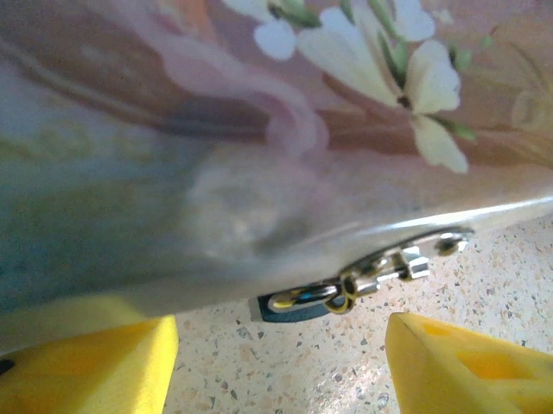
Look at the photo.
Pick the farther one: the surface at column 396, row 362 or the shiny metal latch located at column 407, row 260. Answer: the surface at column 396, row 362
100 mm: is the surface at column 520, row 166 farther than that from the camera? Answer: no
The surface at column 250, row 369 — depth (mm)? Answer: about 107 mm
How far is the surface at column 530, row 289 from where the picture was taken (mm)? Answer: about 171 mm
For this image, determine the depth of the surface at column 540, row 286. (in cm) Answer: about 17.4 cm
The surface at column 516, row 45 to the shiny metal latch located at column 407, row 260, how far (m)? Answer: about 0.047 m
